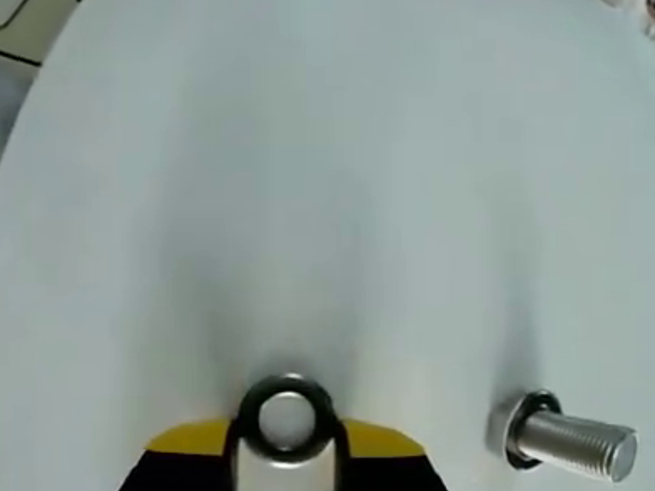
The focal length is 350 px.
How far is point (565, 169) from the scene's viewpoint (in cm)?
16.6

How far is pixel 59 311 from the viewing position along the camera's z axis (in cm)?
11.3

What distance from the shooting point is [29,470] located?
0.090m

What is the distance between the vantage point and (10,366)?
4.01 inches

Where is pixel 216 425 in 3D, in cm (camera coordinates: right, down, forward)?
(-3.1, 5.2, 9.0)

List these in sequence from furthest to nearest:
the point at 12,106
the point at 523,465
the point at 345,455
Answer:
the point at 12,106 > the point at 523,465 > the point at 345,455

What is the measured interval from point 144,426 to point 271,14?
0.694 ft

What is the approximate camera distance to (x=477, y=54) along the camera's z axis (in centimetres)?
18.0

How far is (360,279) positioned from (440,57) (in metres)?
0.136

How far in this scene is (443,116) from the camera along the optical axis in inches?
6.32

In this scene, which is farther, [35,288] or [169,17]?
[169,17]

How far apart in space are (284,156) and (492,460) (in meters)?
0.158

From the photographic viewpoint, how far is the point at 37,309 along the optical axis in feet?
0.365

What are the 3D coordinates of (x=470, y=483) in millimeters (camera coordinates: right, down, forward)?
(65, 98, 117)

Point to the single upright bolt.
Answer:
[570, 441]

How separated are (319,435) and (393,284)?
62 mm

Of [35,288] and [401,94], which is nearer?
[35,288]

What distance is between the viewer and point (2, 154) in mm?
128
